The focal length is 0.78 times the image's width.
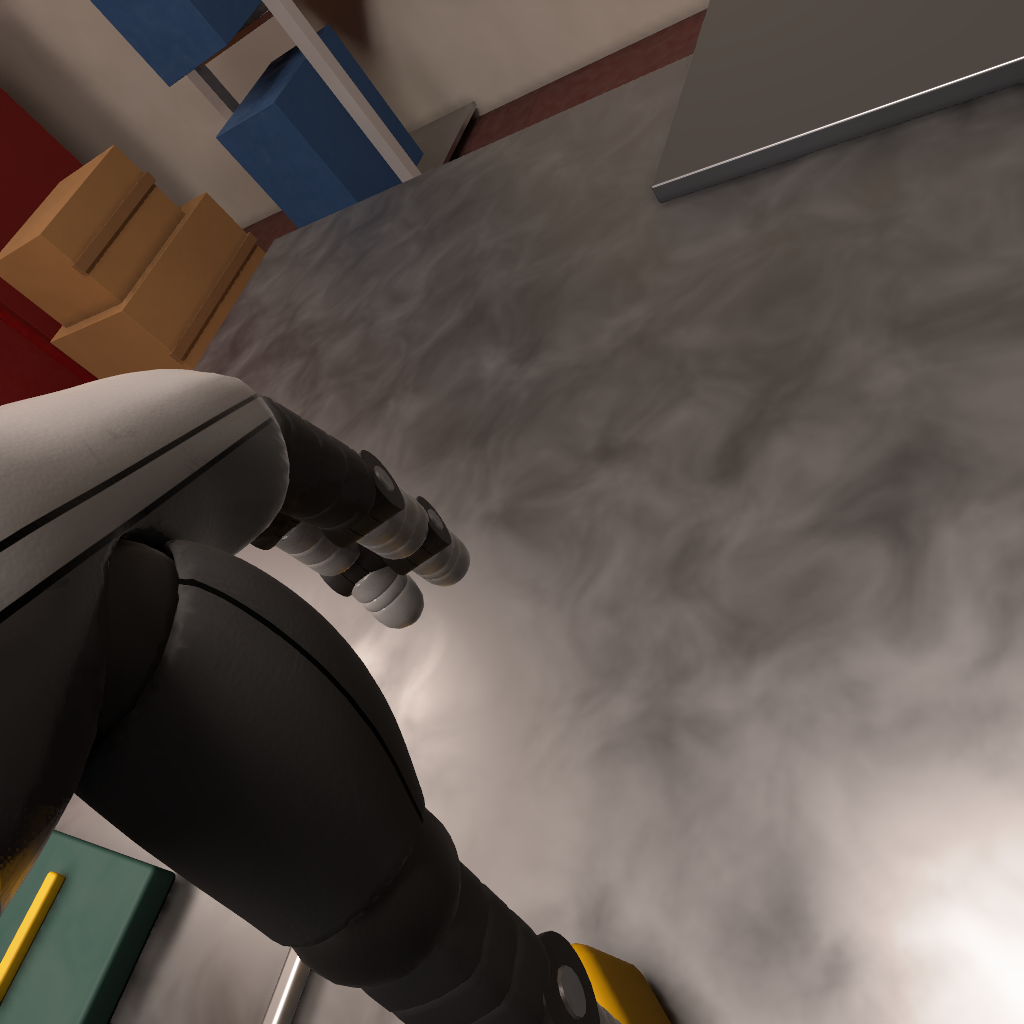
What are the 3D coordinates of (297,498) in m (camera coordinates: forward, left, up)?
(0.150, 0.040, 0.002)

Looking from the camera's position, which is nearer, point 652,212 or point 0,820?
point 0,820

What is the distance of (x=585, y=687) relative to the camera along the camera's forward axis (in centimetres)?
37.1

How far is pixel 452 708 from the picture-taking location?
0.41 meters

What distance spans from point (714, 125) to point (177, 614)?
572 millimetres

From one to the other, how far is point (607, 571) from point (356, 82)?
274.5cm

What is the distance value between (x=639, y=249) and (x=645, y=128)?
154 mm

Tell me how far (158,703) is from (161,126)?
421.1cm

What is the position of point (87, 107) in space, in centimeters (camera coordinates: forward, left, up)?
(363.2, 190.0, 181.1)

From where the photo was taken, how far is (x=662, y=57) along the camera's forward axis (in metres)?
2.52

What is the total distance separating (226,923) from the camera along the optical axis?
0.41 meters

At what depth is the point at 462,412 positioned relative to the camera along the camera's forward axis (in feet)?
1.81

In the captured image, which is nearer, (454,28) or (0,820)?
(0,820)

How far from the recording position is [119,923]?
428mm

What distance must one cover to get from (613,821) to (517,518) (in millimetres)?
185

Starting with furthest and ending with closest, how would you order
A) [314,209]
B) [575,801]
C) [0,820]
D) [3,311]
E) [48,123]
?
[48,123], [3,311], [314,209], [575,801], [0,820]

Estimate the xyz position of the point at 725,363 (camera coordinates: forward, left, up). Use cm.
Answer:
(43.9, -11.6, 8.0)

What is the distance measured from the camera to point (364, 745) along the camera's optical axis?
3.53 inches

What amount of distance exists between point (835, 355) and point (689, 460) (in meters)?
0.09

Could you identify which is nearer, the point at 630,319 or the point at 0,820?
the point at 0,820

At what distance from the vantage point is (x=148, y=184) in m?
2.80

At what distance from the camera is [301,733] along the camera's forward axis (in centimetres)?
8.4

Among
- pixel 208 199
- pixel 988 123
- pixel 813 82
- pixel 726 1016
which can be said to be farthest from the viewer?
pixel 208 199
